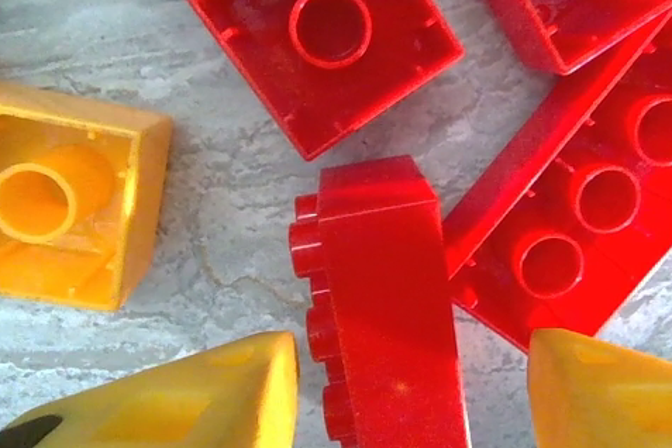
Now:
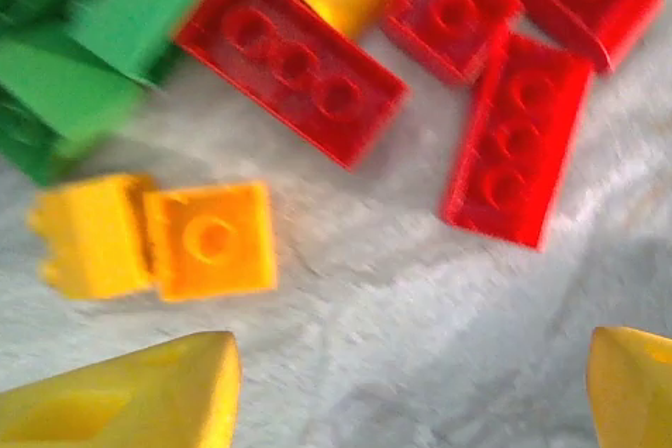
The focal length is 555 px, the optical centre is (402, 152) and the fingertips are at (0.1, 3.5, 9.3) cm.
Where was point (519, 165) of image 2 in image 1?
[589, 234]
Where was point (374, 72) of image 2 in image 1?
out of view
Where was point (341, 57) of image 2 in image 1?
out of view
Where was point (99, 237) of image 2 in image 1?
out of view
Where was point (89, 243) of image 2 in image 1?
out of view
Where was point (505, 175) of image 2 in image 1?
[559, 240]
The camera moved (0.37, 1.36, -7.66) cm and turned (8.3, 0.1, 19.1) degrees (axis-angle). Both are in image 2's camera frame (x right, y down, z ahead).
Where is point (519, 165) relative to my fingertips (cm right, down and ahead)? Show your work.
Same point in image 1: (589, 234)
Lens distortion: small
Without the rotation = (589, 234) rotated by (-8.3, -0.1, -19.1) degrees = (623, 249)
Parallax in x = 623 − 519 = 104 px
Pixels from centre = 623 − 402 = 221 px
Depth = (focal length × move right − pixels from centre × move ahead) / parallax = (555 × 0.37 − 221 × (-7.66)) / 104 = (205.35 − (-1692.86)) / 104 = 1898.21 / 104 = 18.3 cm
Right of the camera = (x − centre x) × depth / focal length = (519 − 402) × 18.3 / 555 = 3.9 cm
Down from the camera = (y − centre y) × depth / focal length = (165 − 152) × 18.3 / 555 = 0.4 cm
Offset = (right, down, depth) − fingertips = (3.9, 0.4, 18.3) − (0.1, 3.5, 9.3) = (3.8, -3.1, 9.0) cm
Is that point where the fingertips would close? no
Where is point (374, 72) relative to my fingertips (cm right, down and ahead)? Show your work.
Same point in image 1: out of view, so can't triangulate
Depth ≈ 16.8 cm
Right of the camera = (x − centre x) × depth / focal length = (374 − 402) × 16.8 / 555 = -0.8 cm
Down from the camera = (y − centre y) × depth / focal length = (72 − 152) × 16.8 / 555 = -2.4 cm
Offset = (right, down, depth) − fingertips = (-0.8, -2.4, 16.8) − (0.1, 3.5, 9.3) = (-0.9, -5.9, 7.5) cm
Is that point where the fingertips would close? no
